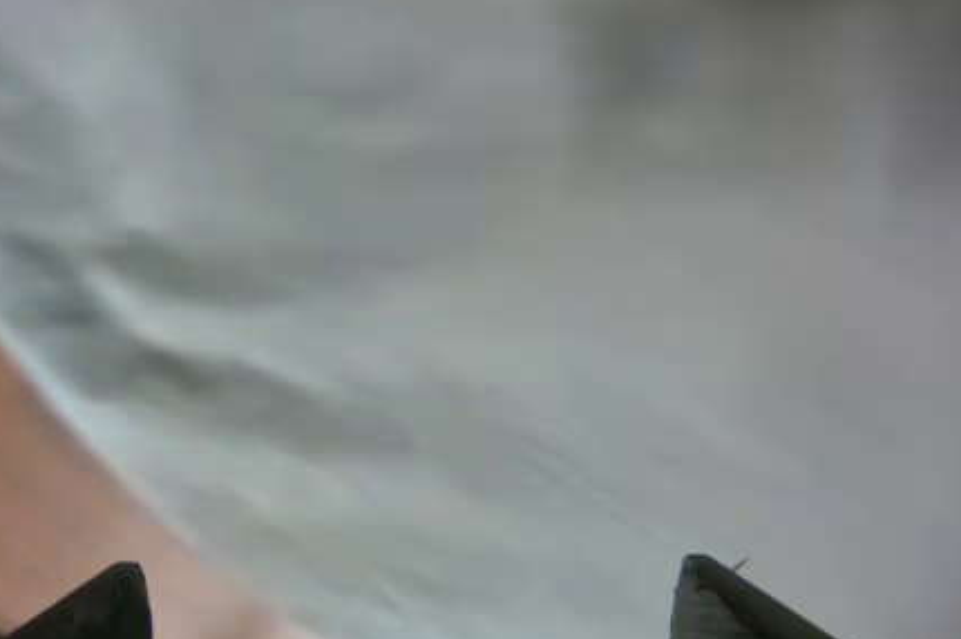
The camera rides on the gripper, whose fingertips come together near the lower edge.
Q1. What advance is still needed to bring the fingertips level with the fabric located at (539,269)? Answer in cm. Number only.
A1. 12.2

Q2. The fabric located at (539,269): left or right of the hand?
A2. right

